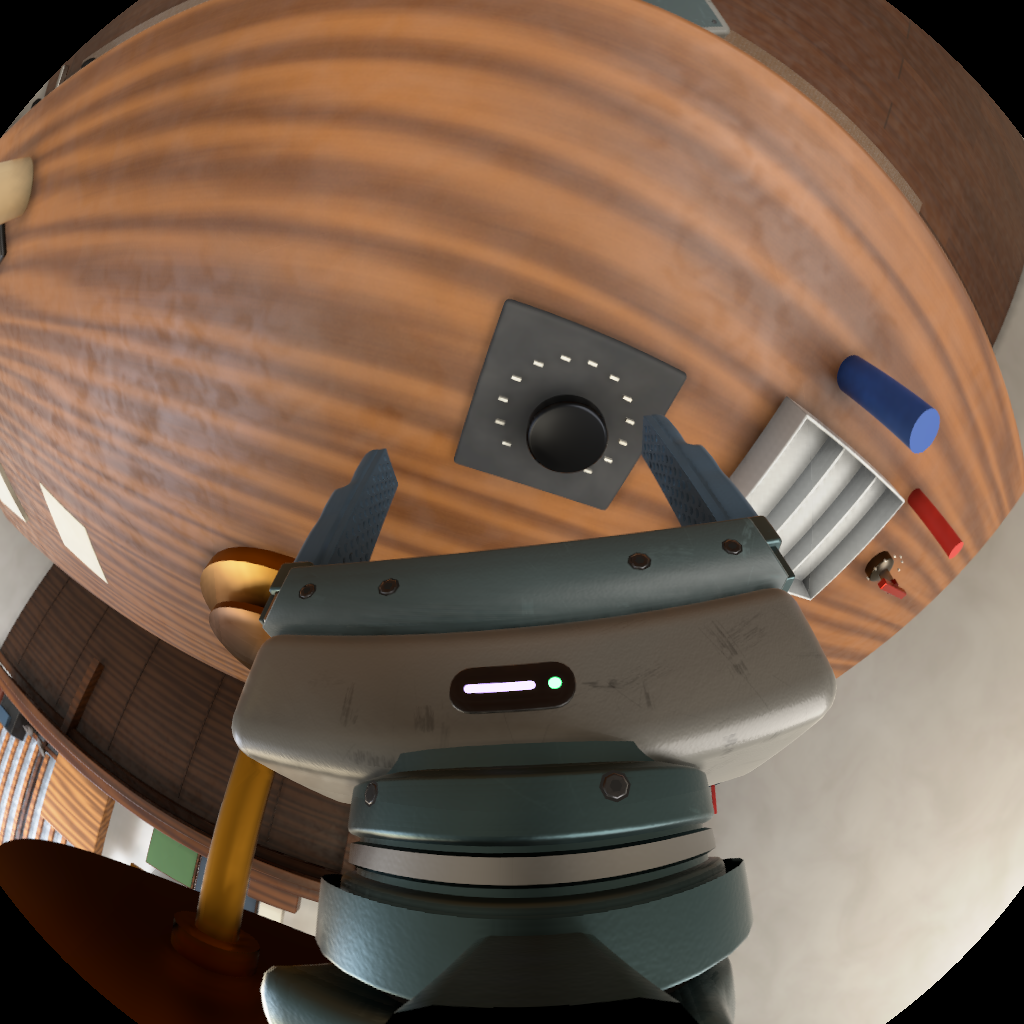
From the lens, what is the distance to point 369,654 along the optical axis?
6.1cm

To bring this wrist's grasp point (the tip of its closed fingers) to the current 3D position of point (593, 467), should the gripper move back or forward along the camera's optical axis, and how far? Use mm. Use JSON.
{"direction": "forward", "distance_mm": 118}

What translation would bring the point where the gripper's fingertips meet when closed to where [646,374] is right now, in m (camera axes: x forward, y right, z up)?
(0.067, 0.087, 0.063)

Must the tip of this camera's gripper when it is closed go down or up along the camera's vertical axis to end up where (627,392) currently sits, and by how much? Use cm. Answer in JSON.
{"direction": "up", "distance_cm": 5.3}

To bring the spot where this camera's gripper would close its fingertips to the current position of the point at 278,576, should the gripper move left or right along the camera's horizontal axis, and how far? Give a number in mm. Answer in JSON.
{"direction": "left", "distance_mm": 69}

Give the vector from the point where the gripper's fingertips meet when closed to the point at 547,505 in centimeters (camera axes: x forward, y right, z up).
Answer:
(15.4, 2.8, -2.2)

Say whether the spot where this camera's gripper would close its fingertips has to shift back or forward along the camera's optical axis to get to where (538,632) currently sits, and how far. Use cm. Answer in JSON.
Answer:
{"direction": "back", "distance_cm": 10.0}

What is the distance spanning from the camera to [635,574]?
6.8cm

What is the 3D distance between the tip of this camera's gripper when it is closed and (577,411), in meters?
0.076

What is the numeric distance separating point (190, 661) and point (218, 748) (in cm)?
52.1

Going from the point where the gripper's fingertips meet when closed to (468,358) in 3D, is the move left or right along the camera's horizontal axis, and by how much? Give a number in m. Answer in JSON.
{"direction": "left", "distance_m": 0.030}

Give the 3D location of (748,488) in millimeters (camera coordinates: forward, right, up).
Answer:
(255, 182, 18)

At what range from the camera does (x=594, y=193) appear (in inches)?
6.40

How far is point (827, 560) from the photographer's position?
0.326m

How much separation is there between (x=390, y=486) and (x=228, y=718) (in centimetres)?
212.1

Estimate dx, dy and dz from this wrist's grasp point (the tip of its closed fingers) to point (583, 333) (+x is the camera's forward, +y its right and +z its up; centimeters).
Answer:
(5.4, 4.3, 8.3)

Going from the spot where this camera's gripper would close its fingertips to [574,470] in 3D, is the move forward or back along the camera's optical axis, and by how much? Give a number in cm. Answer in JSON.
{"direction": "forward", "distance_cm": 8.6}

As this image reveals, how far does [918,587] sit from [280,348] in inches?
35.63

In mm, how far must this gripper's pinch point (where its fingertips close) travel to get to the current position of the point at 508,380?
99

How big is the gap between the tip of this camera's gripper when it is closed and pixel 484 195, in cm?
15.8
